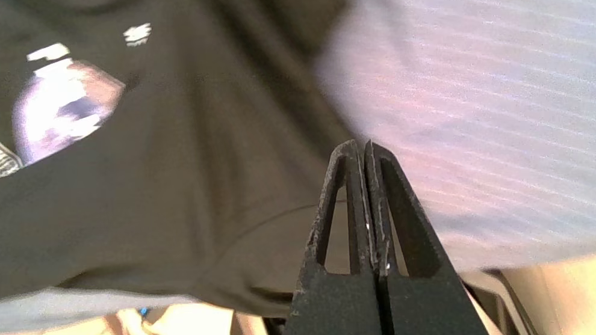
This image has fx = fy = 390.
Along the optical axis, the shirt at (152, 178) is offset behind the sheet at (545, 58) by 3.0 inches.
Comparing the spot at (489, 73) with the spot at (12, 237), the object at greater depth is the spot at (12, 237).
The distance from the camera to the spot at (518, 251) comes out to 7.6 inches.
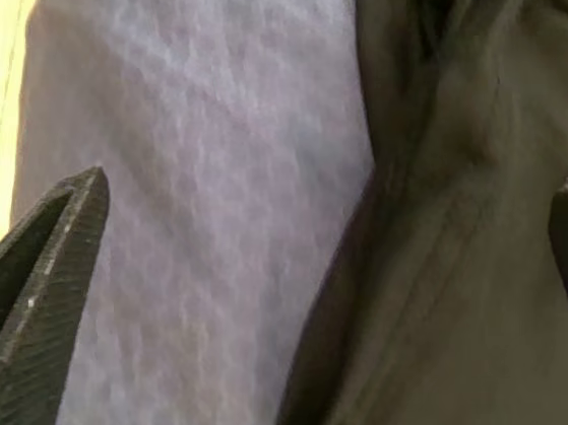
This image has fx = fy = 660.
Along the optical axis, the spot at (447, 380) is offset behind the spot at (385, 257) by 1.1 inches.
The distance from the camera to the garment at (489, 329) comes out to 7.6 inches.
